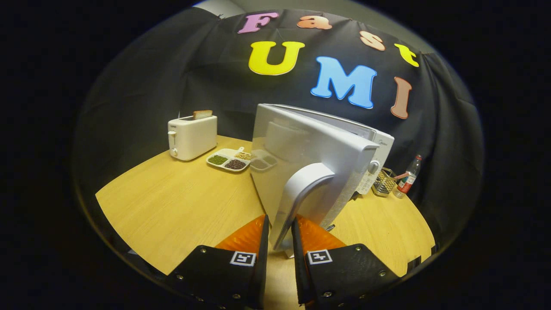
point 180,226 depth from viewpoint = 21.0 cm
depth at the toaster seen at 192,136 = 42.3 cm
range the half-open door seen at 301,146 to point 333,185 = 6.5 cm
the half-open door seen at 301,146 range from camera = 15.6 cm
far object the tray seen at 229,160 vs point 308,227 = The tray seen at 229,160
